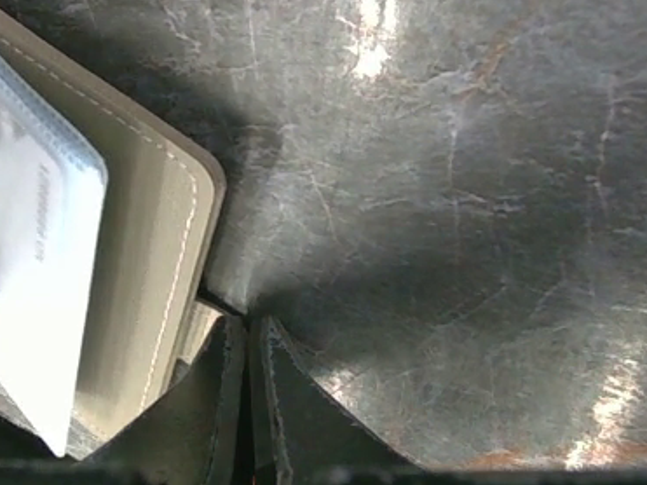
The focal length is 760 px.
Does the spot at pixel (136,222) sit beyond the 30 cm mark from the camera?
nope
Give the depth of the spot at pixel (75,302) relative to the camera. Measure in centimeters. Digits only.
15.1
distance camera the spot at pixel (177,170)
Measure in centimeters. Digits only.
13.1
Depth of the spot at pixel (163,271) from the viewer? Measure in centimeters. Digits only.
14.6
